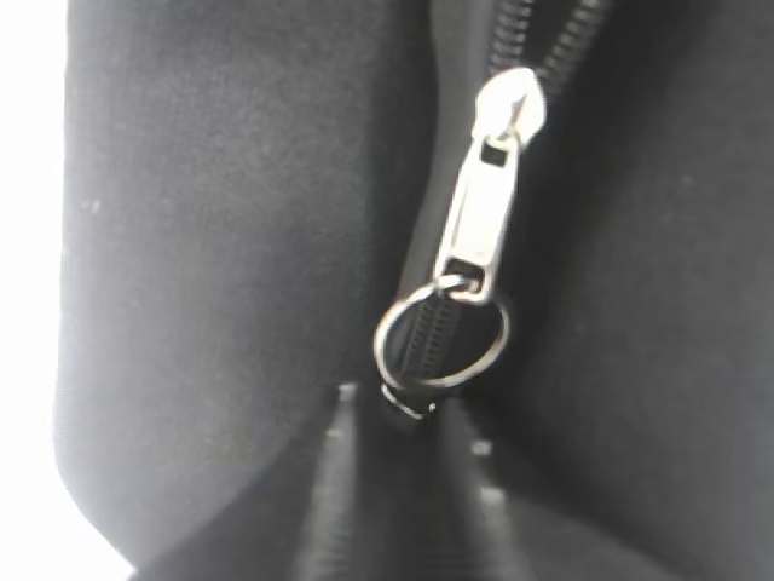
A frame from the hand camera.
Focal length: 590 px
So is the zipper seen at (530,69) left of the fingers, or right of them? Right, judging by the image.
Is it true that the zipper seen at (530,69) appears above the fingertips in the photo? Yes.
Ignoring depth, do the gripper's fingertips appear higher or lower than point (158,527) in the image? The gripper's fingertips are higher in the image.
